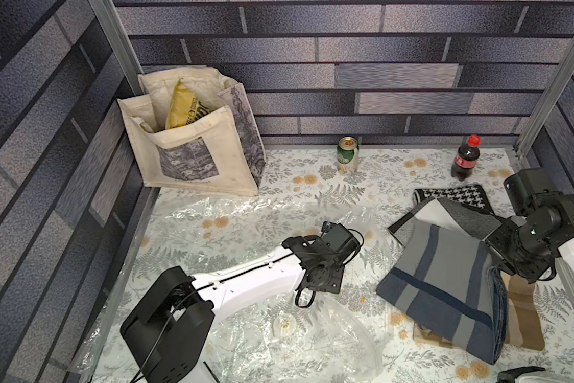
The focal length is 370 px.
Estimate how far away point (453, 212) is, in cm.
95.9
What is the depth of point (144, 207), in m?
1.15
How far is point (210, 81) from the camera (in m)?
1.07
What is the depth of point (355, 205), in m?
1.09
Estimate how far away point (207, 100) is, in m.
1.11
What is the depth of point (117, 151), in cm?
98.8
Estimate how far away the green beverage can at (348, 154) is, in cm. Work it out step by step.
Actual span ≈ 11.5 cm
Endpoints: (346, 173), (349, 135)
Apparent span = √((349 − 346)² + (173 − 135)²) = 38 px
Distance = focal length × actual span / apparent span = 370 × 11.5 / 38 = 112.0 cm
